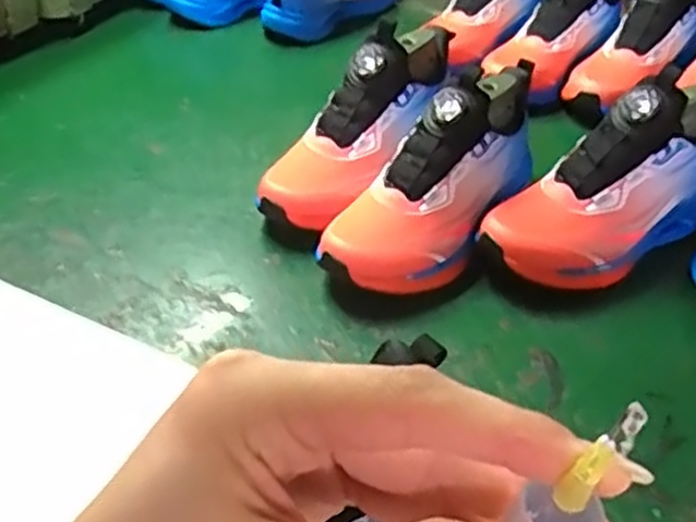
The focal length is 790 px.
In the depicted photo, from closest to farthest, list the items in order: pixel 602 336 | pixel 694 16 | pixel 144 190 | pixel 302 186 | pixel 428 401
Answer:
1. pixel 428 401
2. pixel 602 336
3. pixel 302 186
4. pixel 144 190
5. pixel 694 16

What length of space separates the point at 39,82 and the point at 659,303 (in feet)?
2.314

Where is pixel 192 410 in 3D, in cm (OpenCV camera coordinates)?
(-3.3, 3.2, 17.0)

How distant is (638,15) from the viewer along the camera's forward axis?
86.7cm

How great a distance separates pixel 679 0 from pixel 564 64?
0.451 feet

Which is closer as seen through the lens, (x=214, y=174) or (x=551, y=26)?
(x=214, y=174)

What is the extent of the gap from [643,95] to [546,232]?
133 mm

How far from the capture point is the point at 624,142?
0.634 m

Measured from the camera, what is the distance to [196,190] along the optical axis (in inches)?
30.15

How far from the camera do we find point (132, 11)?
1066 millimetres

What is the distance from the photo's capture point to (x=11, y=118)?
0.852 meters

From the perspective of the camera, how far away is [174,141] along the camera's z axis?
0.809 m

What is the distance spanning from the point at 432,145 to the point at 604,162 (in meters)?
0.141

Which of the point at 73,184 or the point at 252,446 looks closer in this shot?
the point at 252,446

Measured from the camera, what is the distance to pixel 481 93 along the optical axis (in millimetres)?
645

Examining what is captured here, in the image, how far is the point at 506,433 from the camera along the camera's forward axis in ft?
0.494

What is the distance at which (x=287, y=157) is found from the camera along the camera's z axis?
712 millimetres

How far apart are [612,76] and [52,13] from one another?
65.3cm

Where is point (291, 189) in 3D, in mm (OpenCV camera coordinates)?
(-48, -62, 681)

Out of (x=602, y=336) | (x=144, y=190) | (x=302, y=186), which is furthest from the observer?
(x=144, y=190)

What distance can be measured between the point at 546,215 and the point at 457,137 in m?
0.096

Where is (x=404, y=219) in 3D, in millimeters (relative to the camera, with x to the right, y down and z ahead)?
(45, -33, 635)
